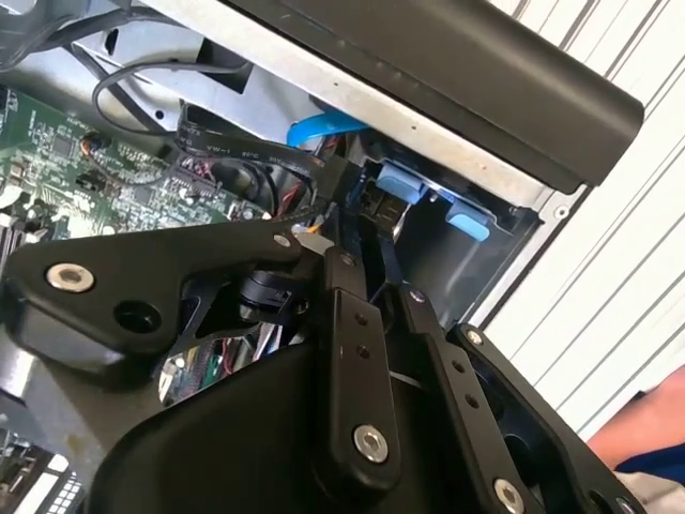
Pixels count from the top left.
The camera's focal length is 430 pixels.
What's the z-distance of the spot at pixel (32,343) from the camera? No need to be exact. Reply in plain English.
In camera coordinates, the spot at pixel (32,343) has a depth of 7cm.

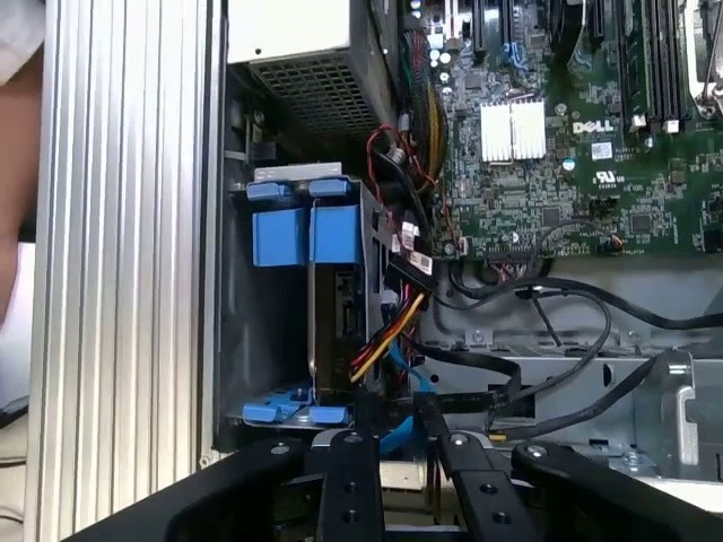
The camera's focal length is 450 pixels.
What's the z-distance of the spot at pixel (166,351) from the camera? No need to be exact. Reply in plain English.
In camera coordinates, the spot at pixel (166,351) has a depth of 39cm.

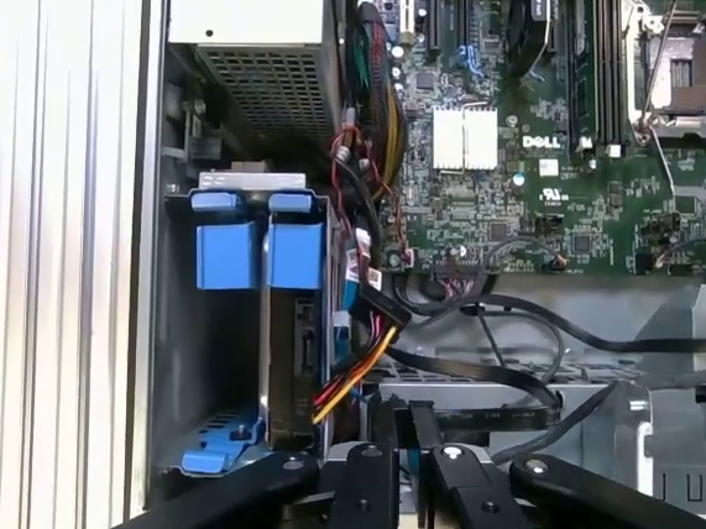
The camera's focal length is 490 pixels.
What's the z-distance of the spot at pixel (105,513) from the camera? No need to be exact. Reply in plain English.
In camera coordinates, the spot at pixel (105,513) has a depth of 18cm.

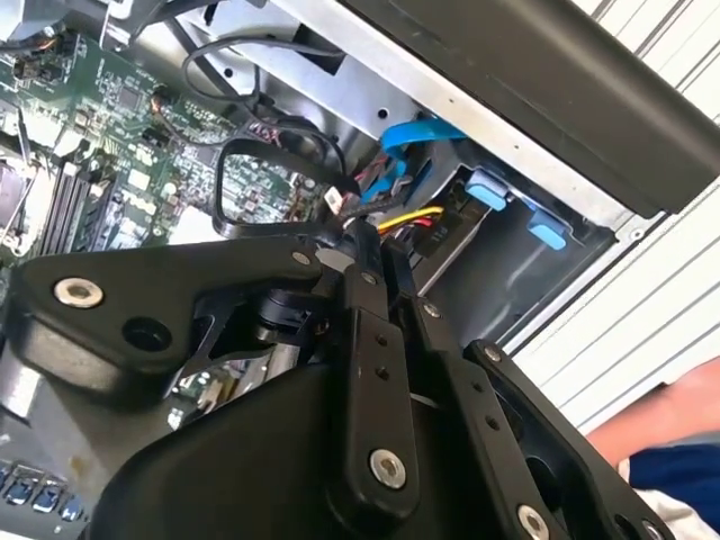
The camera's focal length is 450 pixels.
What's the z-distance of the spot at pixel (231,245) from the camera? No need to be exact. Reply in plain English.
In camera coordinates, the spot at pixel (231,245) has a depth of 10cm.

